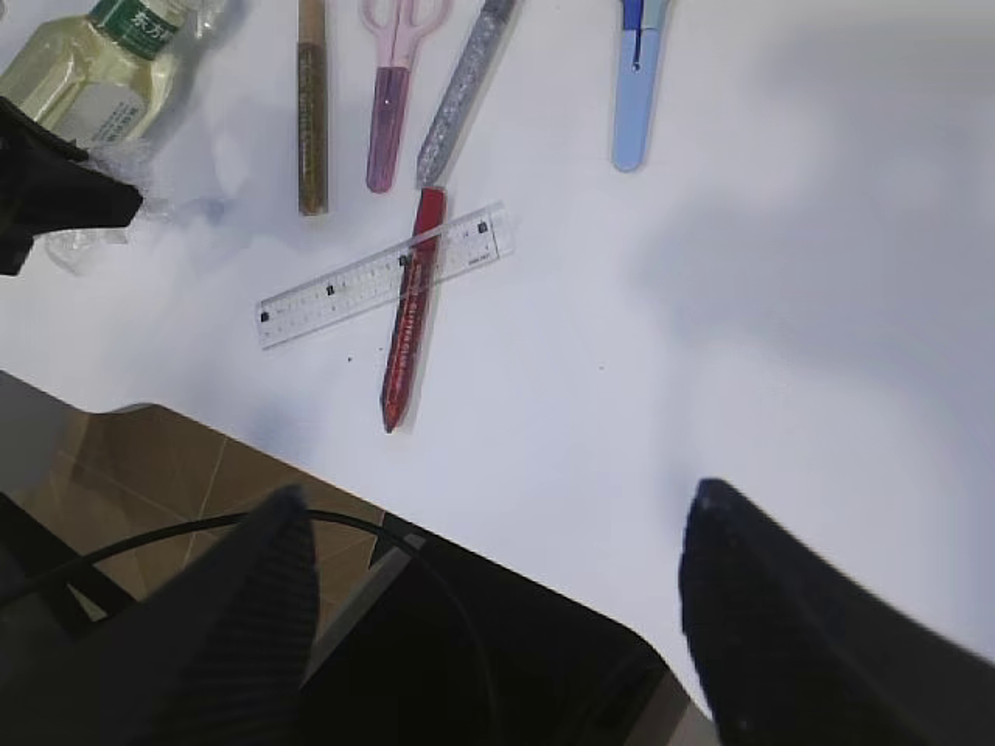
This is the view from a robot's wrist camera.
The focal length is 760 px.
Query: In a mirrored copy of the camera image, which side of the blue scissors near (638, 53) would the bottle near (90, 76) appear on: left or right?
Result: Right
Query: If the box drawn around the bottle near (90, 76) is expanded until it covers the blue scissors near (638, 53) too, which vertical edge of the box stays where it was, the left or right one?
Result: Left
